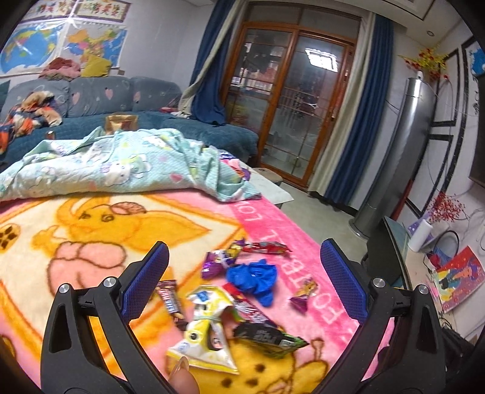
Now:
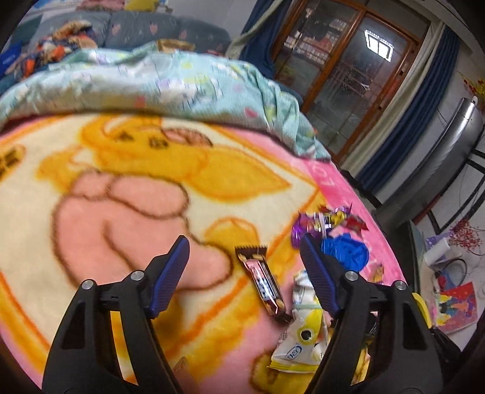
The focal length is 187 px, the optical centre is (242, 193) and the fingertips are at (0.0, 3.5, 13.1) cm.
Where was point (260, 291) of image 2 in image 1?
[166, 308]
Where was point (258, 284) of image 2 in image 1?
[165, 303]
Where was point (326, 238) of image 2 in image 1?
[230, 268]
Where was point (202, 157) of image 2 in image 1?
[137, 223]
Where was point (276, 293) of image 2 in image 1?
[177, 309]
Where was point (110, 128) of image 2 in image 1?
[75, 209]
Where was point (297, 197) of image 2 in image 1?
[214, 239]
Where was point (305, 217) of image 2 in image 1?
[212, 254]
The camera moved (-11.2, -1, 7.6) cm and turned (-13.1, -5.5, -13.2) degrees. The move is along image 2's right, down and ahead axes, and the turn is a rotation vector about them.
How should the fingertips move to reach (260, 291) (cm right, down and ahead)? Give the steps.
Match in image 1: (166, 308)
Lens distortion: too large to triangulate
Depth ≈ 14.0 cm
Right of the camera ≈ 1.5 cm
Down from the camera ≈ 8.2 cm
Offset = (right, down, depth) - fingertips = (1.5, 8.2, 14.0) - (0.0, 3.5, 13.1) = (1.5, 4.7, 0.9) cm
Is that point where the fingertips would close? no
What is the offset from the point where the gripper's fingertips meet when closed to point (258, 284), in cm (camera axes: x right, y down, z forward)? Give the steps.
Match in image 1: (165, 303)
Lens distortion: too large to triangulate
Depth ≈ 14.4 cm
Right of the camera ≈ 1.4 cm
Down from the camera ≈ 7.7 cm
Offset = (right, down, depth) - fingertips = (1.4, 7.7, 14.4) - (0.0, 3.5, 13.1) = (1.4, 4.2, 1.3) cm
Is that point where the fingertips would close? no
